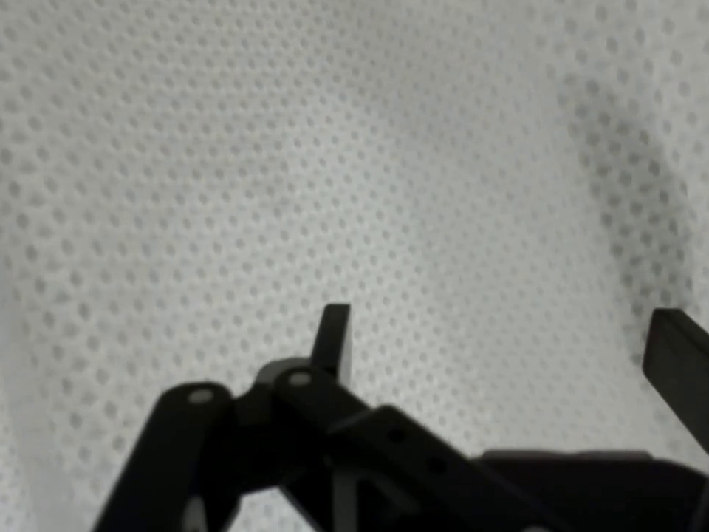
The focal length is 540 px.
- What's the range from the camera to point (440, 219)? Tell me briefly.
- Looking through the camera, point (440, 219) is about 8.7 in away.
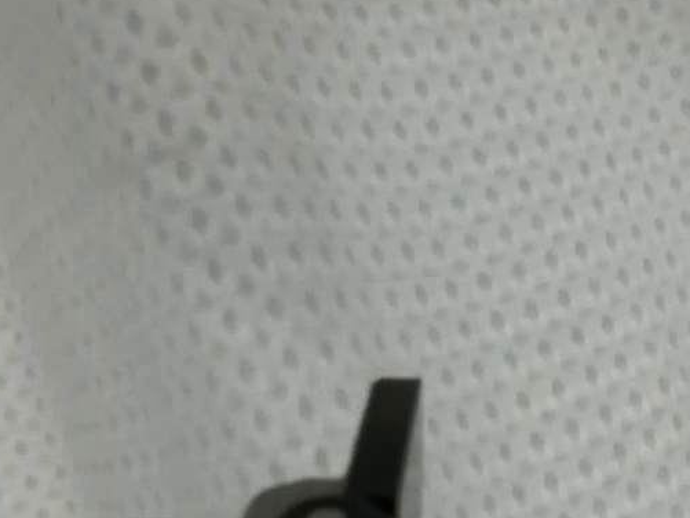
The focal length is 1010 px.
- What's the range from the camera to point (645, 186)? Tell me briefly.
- Looking through the camera, point (645, 186) is about 9.6 in away.
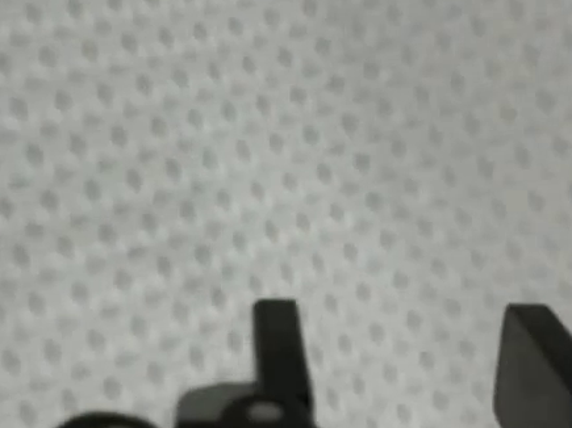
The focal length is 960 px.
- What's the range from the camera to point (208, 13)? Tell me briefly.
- Looking through the camera, point (208, 13) is about 8.1 in away.
